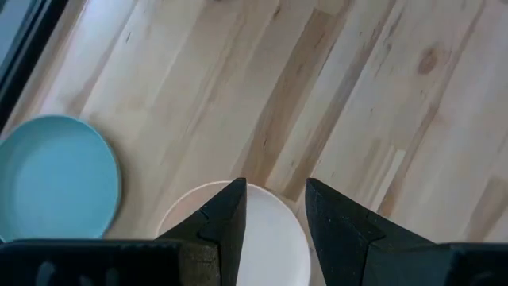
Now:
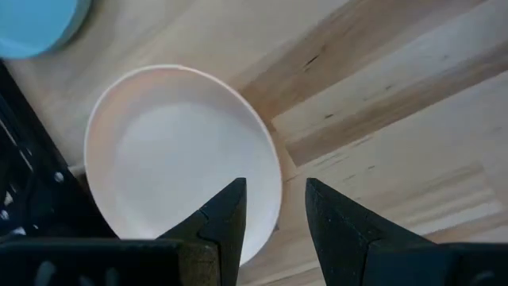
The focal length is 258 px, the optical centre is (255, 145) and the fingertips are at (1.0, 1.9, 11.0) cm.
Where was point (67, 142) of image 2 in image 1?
out of view
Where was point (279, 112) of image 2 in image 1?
[266, 178]
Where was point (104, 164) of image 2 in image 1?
out of view
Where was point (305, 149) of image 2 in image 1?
[293, 189]
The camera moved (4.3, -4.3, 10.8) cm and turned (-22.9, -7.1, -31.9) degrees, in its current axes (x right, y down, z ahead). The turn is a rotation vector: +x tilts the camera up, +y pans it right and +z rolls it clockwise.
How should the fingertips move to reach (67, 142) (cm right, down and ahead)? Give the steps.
In image 1: out of view, so can't triangulate
Depth ≈ 27.0 cm
Right of the camera ≈ -19.9 cm
Down from the camera ≈ -0.3 cm
Offset = (right, down, depth) - fingertips = (-19.9, -0.3, 27.0) - (1.0, 1.9, 11.0) = (-20.9, -2.2, 16.0) cm
Would closing now pinch that exact spot? no
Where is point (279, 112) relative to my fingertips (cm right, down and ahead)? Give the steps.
In image 1: (266, 178)
Lens distortion: small
Corrected for the turn = (266, 178) rotated by (22.9, 7.1, 31.9) degrees = (307, 88)
Shift in x = 307 - 279 = 28 px
Pixels from centre = 307 - 255 = 52 px
Depth = (focal length × move right - pixels from centre × move ahead) / shift = (258 × 4.3 - 52 × 10.8) / 28 = (1109.4 - 561.6) / 28 = 547.8 / 28 = 19.6 cm
Right of the camera = (x - centre x) × depth / focal length = (279 - 255) × 19.6 / 258 = 1.8 cm
Down from the camera = (y - centre y) × depth / focal length = (112 - 145) × 19.6 / 258 = -2.5 cm
Offset = (right, down, depth) - fingertips = (1.8, -2.5, 19.6) - (1.0, 1.9, 11.0) = (0.8, -4.4, 8.6) cm
Would closing now pinch that exact spot? no
